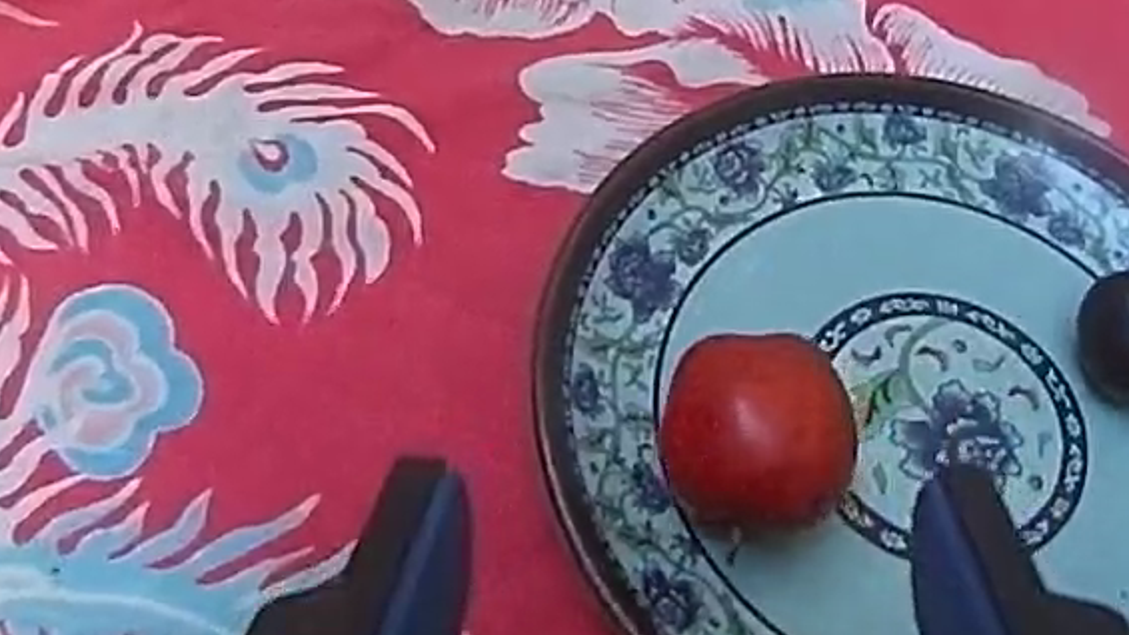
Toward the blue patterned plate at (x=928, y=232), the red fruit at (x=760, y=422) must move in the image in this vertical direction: up.
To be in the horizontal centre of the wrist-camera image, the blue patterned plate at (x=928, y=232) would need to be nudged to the left.
